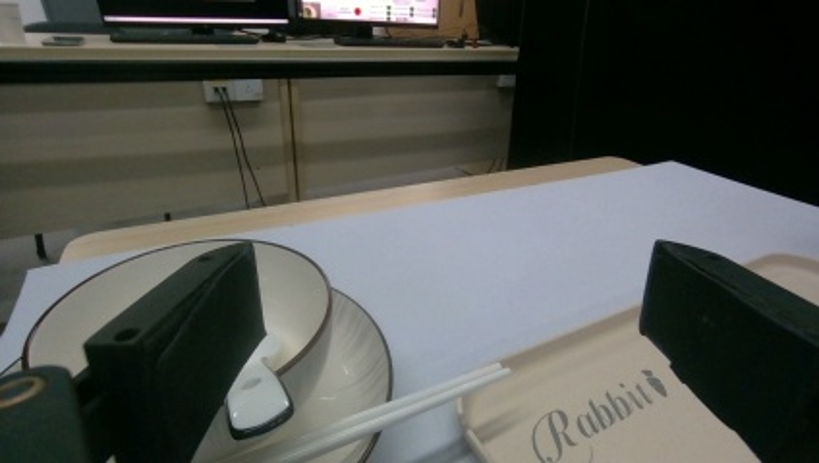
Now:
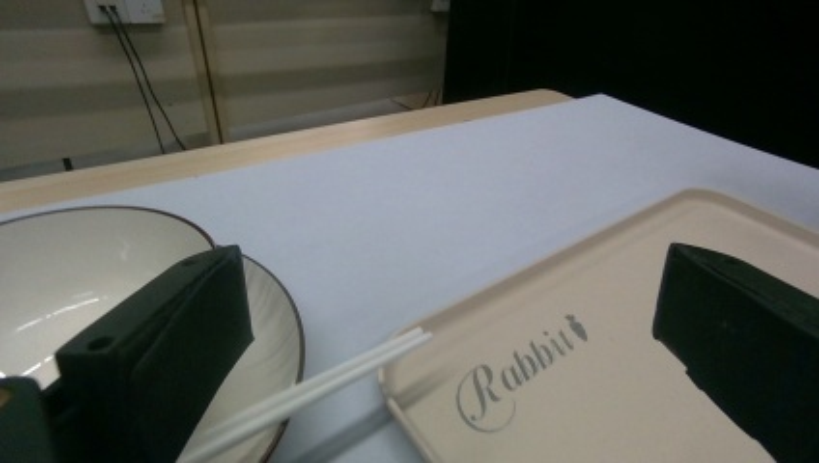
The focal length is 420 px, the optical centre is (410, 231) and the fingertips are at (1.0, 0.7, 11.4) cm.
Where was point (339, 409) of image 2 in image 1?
[423, 434]
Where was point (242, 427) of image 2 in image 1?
[335, 435]
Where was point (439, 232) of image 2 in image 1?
[511, 283]
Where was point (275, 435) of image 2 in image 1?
[367, 446]
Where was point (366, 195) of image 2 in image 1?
[439, 247]
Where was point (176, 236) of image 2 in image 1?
[293, 267]
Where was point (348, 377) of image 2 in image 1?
[432, 401]
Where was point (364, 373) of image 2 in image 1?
[449, 397]
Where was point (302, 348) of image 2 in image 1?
[392, 371]
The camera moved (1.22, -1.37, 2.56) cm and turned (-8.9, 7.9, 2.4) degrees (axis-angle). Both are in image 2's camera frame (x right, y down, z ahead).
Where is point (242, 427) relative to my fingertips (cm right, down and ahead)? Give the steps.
Match in image 1: (335, 435)
Lens distortion: small
Without the rotation = (335, 435) rotated by (8.9, -7.9, -2.4) degrees = (287, 368)
Parallax in y = 368 - 427 = -59 px
Pixels from centre = 368 - 231 = 137 px
Depth = (focal length * move down - pixels from centre * move ahead) / parallax = (420 * (-1.37) - 137 * 2.56) / (-59) = (-575.4 - 350.72) / (-59) = -926.12 / (-59) = 15.7 cm
Right of the camera = (x - centre x) * depth / focal length = (242 - 410) * 15.7 / 420 = -6.3 cm
Down from the camera = (y - centre y) * depth / focal length = (427 - 231) * 15.7 / 420 = 7.3 cm
From the fingertips = (right, down, depth) - fingertips = (-6.3, 7.3, 15.7) - (1.0, 0.7, 11.4) = (-7.3, 6.6, 4.3) cm
Would the fingertips close on that exact spot? no
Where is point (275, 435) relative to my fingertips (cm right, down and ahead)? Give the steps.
Match in image 1: (367, 446)
Lens distortion: small
Without the rotation = (367, 446) rotated by (8.9, -7.9, -2.4) degrees = (319, 375)
Parallax in y = 375 - 435 = -60 px
Pixels from centre = 375 - 231 = 144 px
Depth = (focal length * move down - pixels from centre * move ahead) / parallax = (420 * (-1.37) - 144 * 2.56) / (-60) = (-575.4 - 368.64) / (-60) = -944.04 / (-60) = 15.7 cm
Right of the camera = (x - centre x) * depth / focal length = (275 - 410) * 15.7 / 420 = -5.0 cm
Down from the camera = (y - centre y) * depth / focal length = (435 - 231) * 15.7 / 420 = 7.6 cm
From the fingertips = (right, down, depth) - fingertips = (-5.0, 7.6, 15.7) - (1.0, 0.7, 11.4) = (-6.0, 6.9, 4.3) cm
Would the fingertips close on that exact spot? no
